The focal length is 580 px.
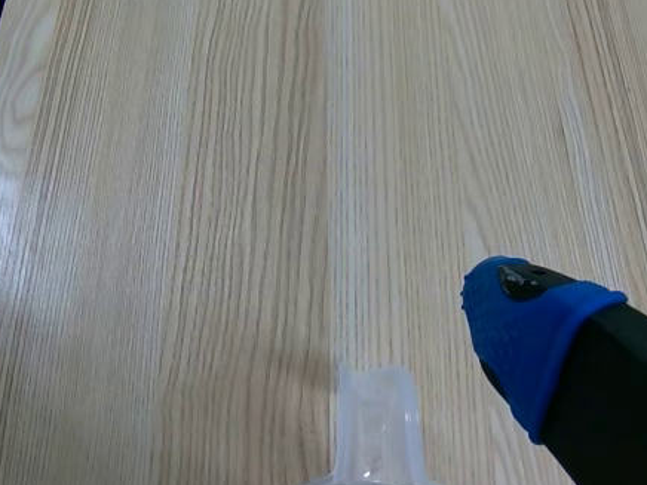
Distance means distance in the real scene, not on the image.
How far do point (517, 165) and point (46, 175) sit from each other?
0.273 meters

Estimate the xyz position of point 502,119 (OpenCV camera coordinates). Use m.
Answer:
(0.109, -0.075, 0.366)

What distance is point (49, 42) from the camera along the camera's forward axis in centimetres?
36.2

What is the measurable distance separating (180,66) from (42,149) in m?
0.099

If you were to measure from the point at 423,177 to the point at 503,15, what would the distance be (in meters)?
0.146

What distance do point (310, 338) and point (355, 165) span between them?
0.354ft

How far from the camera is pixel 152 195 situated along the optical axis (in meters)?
0.322

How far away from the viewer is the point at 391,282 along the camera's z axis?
0.311 metres

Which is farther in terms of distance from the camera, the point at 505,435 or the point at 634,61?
the point at 634,61

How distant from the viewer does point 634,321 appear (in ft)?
0.275

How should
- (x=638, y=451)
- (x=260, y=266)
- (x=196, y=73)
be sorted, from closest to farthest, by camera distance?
(x=638, y=451)
(x=260, y=266)
(x=196, y=73)

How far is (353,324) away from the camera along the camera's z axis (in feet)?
0.982

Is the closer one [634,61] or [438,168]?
[438,168]

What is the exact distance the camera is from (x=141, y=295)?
0.295m

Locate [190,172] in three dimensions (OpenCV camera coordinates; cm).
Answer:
(-7.6, -4.0, 33.0)

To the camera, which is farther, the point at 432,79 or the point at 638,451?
the point at 432,79

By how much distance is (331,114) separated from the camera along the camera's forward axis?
0.356 metres

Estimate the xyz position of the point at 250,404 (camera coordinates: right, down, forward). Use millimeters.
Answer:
(-36, 78, 276)

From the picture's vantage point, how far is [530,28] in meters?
0.401

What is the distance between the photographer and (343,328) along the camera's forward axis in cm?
29.8

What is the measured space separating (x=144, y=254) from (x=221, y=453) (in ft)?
0.367

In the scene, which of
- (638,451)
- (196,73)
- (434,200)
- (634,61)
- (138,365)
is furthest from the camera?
(634,61)

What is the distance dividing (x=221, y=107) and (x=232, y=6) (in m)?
0.083
